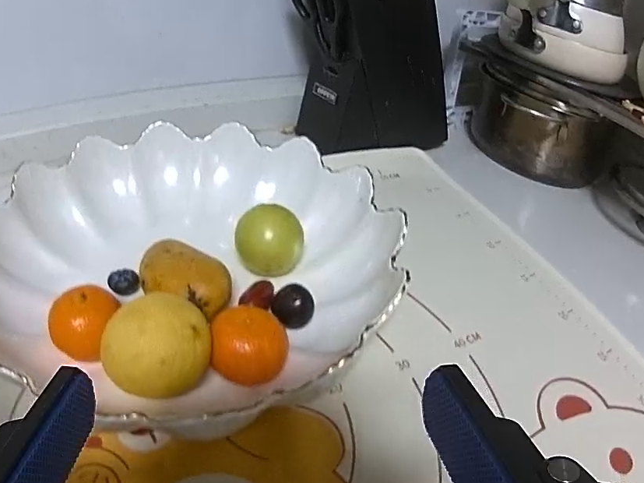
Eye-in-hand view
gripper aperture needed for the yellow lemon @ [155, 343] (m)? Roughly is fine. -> about 0.06m
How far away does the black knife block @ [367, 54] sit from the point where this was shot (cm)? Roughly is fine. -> about 44cm
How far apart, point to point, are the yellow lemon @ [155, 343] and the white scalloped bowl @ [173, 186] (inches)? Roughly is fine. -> about 8in
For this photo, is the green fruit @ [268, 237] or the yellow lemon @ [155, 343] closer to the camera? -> the yellow lemon
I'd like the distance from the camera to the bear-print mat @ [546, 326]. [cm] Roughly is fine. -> about 31cm
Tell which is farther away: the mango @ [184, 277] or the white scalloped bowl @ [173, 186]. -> the white scalloped bowl
